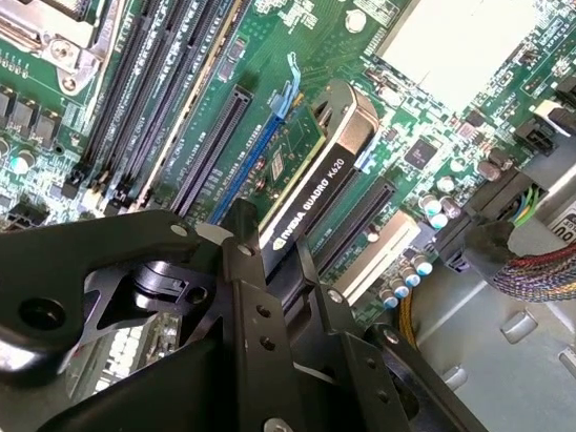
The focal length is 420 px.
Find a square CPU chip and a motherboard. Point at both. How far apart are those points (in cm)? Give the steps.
Square CPU chip: pixel (422, 151), depth ~ 19.5 cm
Motherboard: pixel (39, 106), depth ~ 18.5 cm
Difference in the image plane ~ 17.7 cm
Depth difference = 19.5 - 18.5 = 1.0 cm
Straight-line distance = sqrt(difference in the image plane**2 + depth difference**2) = sqrt(17.7**2 + 1.0**2) = 17.7 cm
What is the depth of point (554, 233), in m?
0.180
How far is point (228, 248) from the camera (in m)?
0.116
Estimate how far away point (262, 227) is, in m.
0.143
